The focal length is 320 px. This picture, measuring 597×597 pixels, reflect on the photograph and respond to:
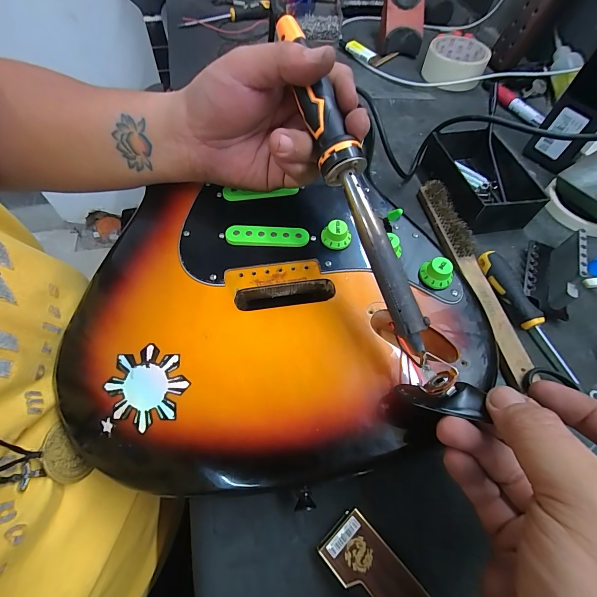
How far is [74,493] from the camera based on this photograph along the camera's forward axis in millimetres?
220

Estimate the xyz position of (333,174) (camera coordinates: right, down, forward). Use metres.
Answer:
(0.023, -0.080, 0.205)

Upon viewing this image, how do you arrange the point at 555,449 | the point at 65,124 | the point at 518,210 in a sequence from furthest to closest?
the point at 518,210 → the point at 65,124 → the point at 555,449

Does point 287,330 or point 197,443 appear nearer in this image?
point 197,443

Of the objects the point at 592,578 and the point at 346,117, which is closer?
the point at 592,578

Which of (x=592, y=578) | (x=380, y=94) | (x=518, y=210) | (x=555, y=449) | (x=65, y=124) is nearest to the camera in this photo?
(x=592, y=578)

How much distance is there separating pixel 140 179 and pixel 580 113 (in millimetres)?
469

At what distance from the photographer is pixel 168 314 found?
0.24m

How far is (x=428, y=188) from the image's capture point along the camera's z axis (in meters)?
0.36

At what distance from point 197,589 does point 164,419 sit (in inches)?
4.10

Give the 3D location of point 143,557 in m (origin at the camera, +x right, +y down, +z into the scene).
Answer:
(-0.127, 0.212, 0.260)

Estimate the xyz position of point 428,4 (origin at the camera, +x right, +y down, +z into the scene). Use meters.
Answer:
(0.252, -0.571, 0.616)

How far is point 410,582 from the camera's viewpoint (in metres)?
0.19

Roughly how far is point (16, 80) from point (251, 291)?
0.28 meters

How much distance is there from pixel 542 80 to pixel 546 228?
11.64 inches

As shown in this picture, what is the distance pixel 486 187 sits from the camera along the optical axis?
1.224 ft

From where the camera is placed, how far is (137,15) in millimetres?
730

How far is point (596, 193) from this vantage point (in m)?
0.33

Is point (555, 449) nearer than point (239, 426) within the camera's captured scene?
Yes

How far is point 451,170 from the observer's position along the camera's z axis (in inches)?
13.63

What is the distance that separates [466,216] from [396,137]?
17.7 centimetres

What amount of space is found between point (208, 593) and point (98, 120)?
349 millimetres

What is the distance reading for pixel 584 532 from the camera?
4.14 inches
